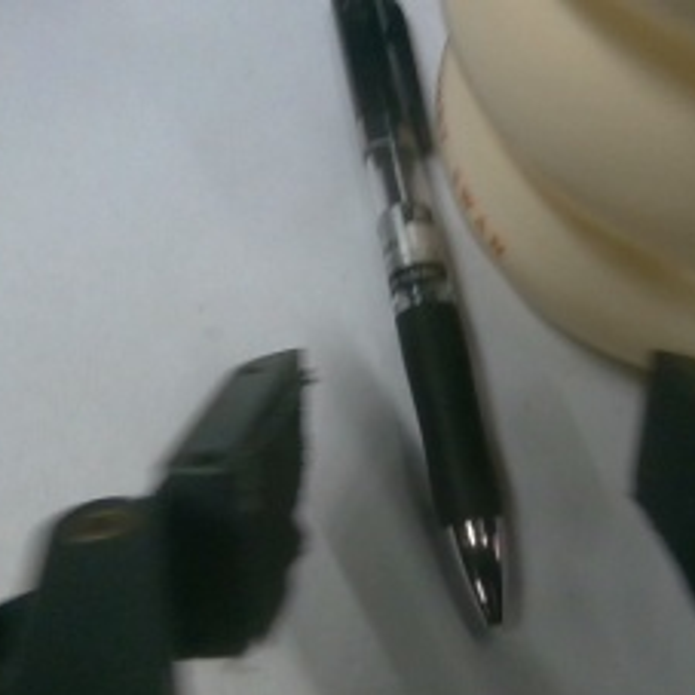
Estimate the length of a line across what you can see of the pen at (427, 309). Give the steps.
Real size ≈ 1.1 cm
Edge pixels: (397, 316), (457, 304)
Size in the image = √((457 − 397)² + (316 − 304)²) = 61 px
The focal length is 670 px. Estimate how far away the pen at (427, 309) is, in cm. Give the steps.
Distance = focal length × real size / size in the image = 670 × 1.1 / 61 = 12.1 cm
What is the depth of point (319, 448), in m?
0.121
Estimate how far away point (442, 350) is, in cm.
11.7
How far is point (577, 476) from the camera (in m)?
0.118
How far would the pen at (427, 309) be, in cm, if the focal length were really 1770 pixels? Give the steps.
Distance = focal length × real size / size in the image = 1770 × 1.1 / 61 = 31.9 cm
